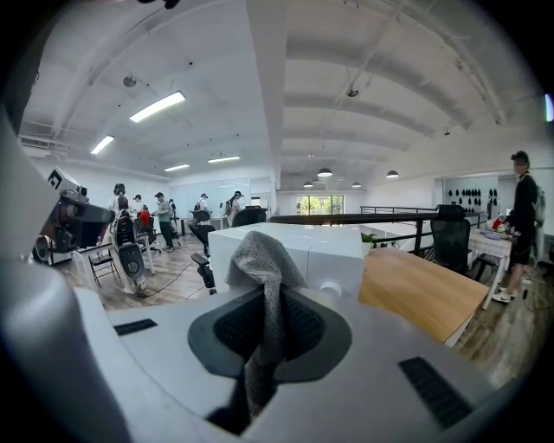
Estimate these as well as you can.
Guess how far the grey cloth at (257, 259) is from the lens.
approx. 103 mm
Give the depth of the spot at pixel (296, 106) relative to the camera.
approx. 2720 mm
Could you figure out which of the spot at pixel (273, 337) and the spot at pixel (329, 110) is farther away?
the spot at pixel (329, 110)
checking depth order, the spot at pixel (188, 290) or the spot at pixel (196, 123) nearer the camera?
the spot at pixel (188, 290)
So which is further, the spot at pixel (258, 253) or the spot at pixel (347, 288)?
the spot at pixel (347, 288)
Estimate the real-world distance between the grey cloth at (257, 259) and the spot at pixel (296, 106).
approx. 3930 mm
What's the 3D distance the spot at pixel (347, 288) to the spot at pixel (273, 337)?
approx. 163 mm
